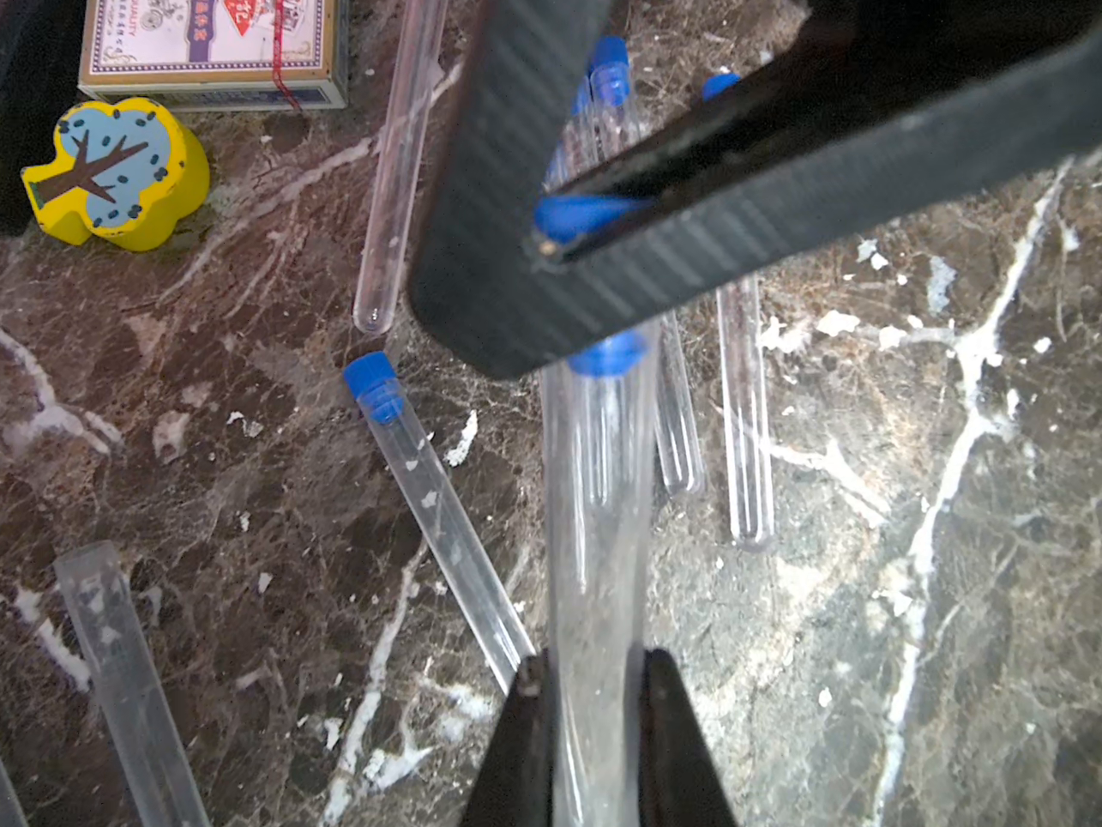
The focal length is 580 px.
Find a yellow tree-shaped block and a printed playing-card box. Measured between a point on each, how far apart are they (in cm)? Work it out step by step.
Yellow tree-shaped block: pixel (118, 172), depth ≈ 20.2 cm
Printed playing-card box: pixel (210, 14), depth ≈ 20.8 cm
Offset in the image plane ≈ 6.2 cm
Depth offset = 20.8 - 20.2 = 0.6 cm
Straight-line distance = √(offset in the image plane² + depth offset²) = √(6.2² + 0.6²) = 6.2 cm
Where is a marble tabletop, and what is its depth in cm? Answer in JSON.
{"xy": [1023, 565], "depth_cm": 20.3}
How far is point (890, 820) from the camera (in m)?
0.19
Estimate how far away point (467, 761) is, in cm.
18.9
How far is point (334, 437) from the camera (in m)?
0.20
